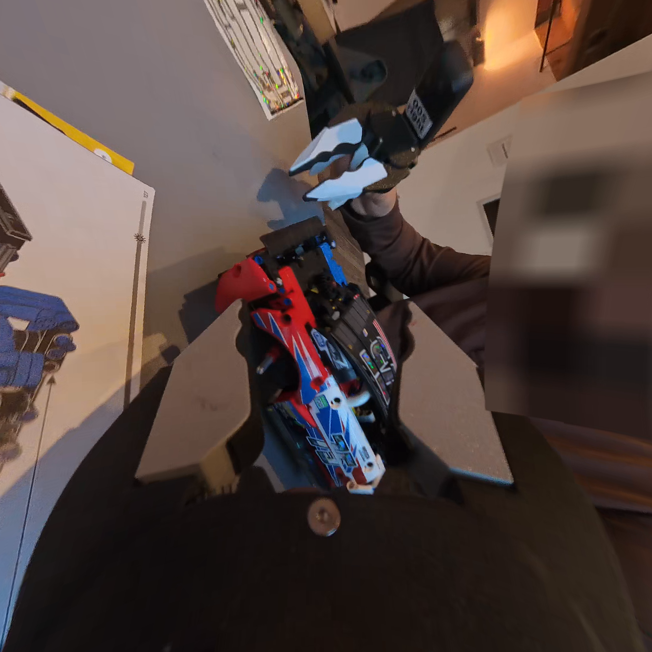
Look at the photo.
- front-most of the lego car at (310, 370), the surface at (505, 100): The lego car at (310, 370).
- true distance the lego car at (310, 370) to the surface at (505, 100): 247.2 inches.
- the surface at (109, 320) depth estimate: 5.4 inches.
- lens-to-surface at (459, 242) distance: 103.4 inches.
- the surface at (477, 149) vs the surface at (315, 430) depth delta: 96.3 inches.
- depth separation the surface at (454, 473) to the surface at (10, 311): 1.9 inches.
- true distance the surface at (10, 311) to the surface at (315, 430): 6.8 inches.
